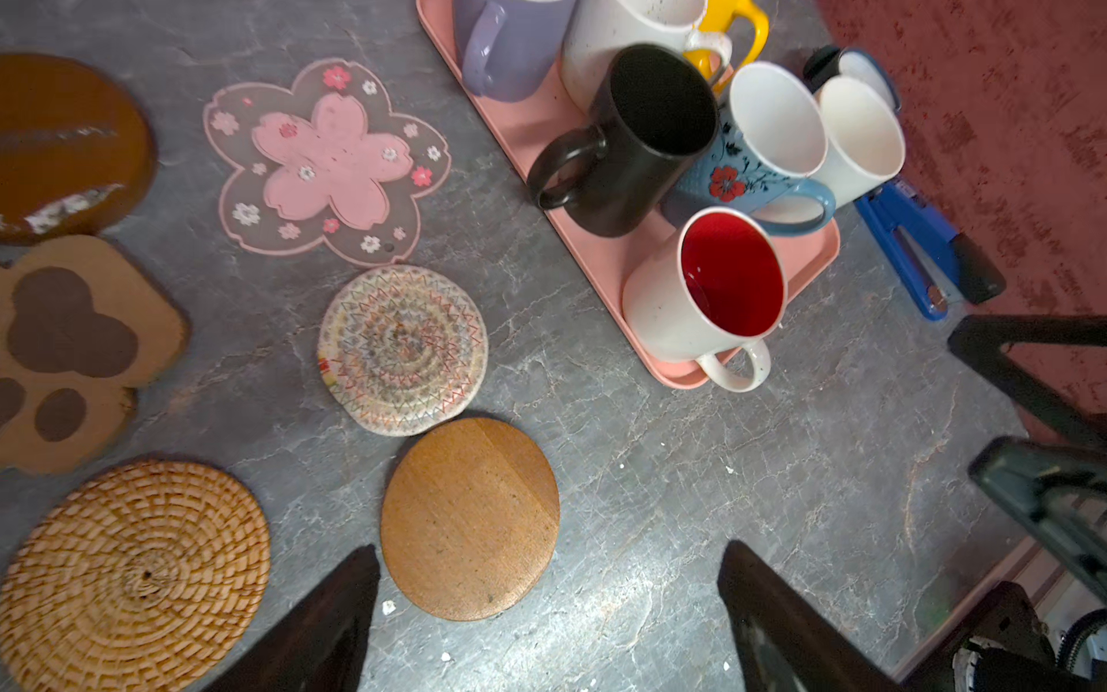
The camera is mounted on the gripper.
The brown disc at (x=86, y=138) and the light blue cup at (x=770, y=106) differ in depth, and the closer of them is the brown disc.
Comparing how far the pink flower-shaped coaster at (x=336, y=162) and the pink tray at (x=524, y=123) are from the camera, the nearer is the pink flower-shaped coaster.
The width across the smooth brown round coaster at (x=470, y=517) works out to 11 centimetres.
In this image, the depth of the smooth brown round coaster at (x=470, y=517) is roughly 24 centimetres.
